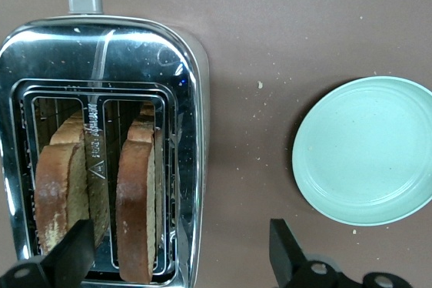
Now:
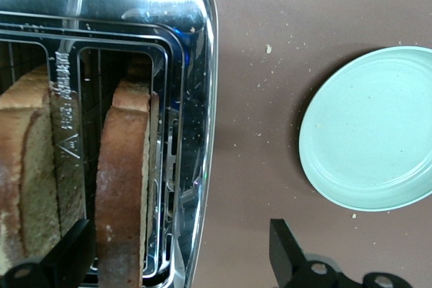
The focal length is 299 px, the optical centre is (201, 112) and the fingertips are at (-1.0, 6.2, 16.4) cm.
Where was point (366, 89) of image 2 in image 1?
[349, 114]
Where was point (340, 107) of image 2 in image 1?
[328, 131]
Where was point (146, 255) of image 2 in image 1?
[156, 255]
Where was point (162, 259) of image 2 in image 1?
[169, 259]
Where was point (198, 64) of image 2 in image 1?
[186, 107]
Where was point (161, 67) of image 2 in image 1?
[160, 110]
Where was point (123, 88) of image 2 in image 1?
[135, 126]
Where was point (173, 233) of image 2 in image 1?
[177, 236]
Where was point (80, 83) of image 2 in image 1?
[104, 124]
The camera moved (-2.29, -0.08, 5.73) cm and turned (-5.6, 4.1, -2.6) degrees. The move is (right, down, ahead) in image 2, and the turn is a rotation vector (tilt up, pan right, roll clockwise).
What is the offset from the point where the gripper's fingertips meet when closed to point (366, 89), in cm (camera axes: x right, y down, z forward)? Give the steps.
Same point in image 1: (349, 114)
Lens distortion: small
Without the rotation = (349, 114) rotated by (5.6, -4.1, 2.6) degrees = (324, 91)
Parallax in x = 324 - 366 = -42 px
Pixels from centre = 324 - 201 = 123 px
Depth = (focal length * move right - pixels from centre * move ahead) / parallax = (299 * (-2.29) - 123 * 5.73) / (-42) = (-684.71 - 704.79) / (-42) = -1389.5 / (-42) = 33.1 cm
Right of the camera = (x - centre x) * depth / focal length = (366 - 201) * 33.1 / 299 = 18.3 cm
Down from the camera = (y - centre y) * depth / focal length = (89 - 112) * 33.1 / 299 = -2.5 cm
Offset = (right, down, depth) - fingertips = (18.3, -2.5, 33.1) - (-1.0, 6.2, 16.4) = (19.3, -8.7, 16.7) cm
Between the fingers? no
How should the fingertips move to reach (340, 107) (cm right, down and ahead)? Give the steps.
Same point in image 1: (328, 131)
Lens distortion: small
Without the rotation = (328, 131) rotated by (5.6, -4.1, 2.6) degrees = (303, 107)
Parallax in x = 303 - 340 = -37 px
Pixels from centre = 303 - 201 = 102 px
Depth = (focal length * move right - pixels from centre * move ahead) / parallax = (299 * (-2.29) - 102 * 5.73) / (-37) = (-684.71 - 584.46) / (-37) = -1269.17 / (-37) = 34.3 cm
Right of the camera = (x - centre x) * depth / focal length = (340 - 201) * 34.3 / 299 = 15.9 cm
Down from the camera = (y - centre y) * depth / focal length = (107 - 112) * 34.3 / 299 = -0.6 cm
Offset = (right, down, depth) - fingertips = (15.9, -0.6, 34.3) - (-1.0, 6.2, 16.4) = (16.9, -6.8, 17.9) cm
Between the fingers? no
